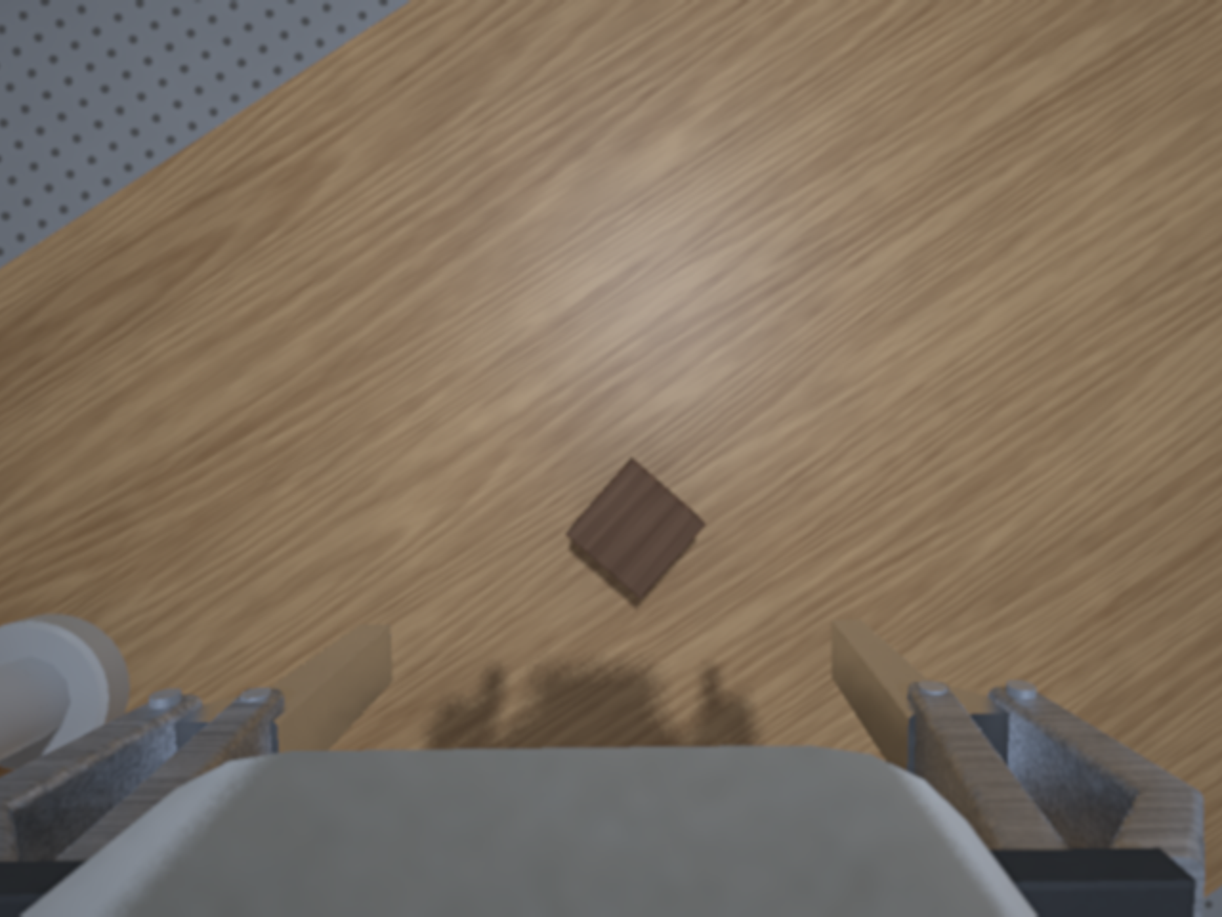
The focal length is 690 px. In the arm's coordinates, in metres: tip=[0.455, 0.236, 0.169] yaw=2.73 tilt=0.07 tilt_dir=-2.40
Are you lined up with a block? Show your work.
Block: pixel (636, 528)
Spot straight below the gripper: (625, 531)
Offset right in the image ≈ 0.007 m
Offset up in the image ≈ 0.002 m
Image right, in the arm's axes = (cos(yaw), sin(yaw)) = (cos(2.73), sin(2.73)) = (-0.916, 0.400)
Image up, in the arm's axes = (-sin(yaw), cos(yaw)) = (-0.400, -0.916)
Move = offset right × image right + offset up × image up = 0.007 × (-0.916, 0.400) + 0.002 × (-0.400, -0.916) = (-0.007, 0.001) m
Goal = tip + move = (0.455, 0.236) + (-0.007, 0.001) = (0.448, 0.237) m
Length of the move = √((-0.007)² + 0.001²) = 0.007 m
Lined up (within 0.02 m)? 0.007 < 0.02, so yes
